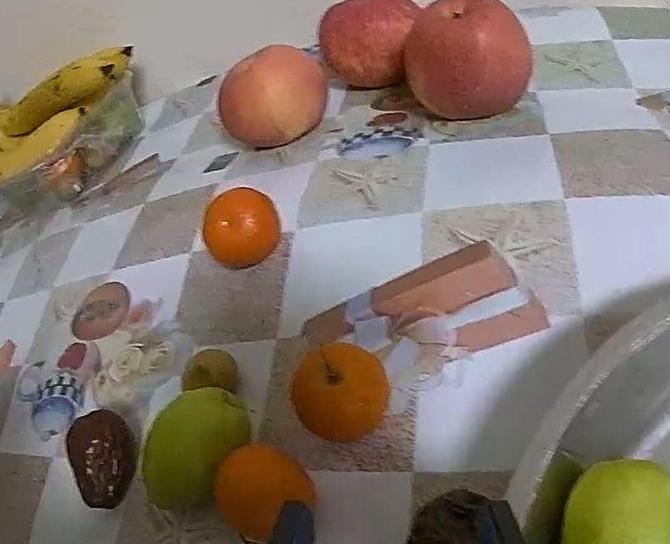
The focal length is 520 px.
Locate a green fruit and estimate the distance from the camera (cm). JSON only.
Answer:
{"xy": [625, 541], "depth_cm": 10.6}

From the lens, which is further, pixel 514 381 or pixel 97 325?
pixel 97 325

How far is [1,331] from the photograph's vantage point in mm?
345

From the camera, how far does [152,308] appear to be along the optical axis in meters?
0.283

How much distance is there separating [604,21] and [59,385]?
455mm

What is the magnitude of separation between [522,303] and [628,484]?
0.095 metres

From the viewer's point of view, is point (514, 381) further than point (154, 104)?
No

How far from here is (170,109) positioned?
479 millimetres

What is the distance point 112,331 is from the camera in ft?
0.939

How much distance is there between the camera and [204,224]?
0.835 ft

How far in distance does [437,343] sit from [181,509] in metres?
0.123

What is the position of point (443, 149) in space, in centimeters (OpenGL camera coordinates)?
(5.8, 7.0, -28.0)

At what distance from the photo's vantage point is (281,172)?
318mm

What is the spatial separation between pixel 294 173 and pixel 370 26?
0.387 ft

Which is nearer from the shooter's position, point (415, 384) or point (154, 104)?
point (415, 384)

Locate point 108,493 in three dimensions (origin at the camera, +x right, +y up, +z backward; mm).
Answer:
(-103, -91, -198)

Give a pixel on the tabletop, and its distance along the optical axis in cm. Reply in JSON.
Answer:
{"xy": [629, 226], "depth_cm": 20.2}

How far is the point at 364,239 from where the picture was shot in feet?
0.819

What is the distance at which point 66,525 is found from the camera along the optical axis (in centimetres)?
21.2
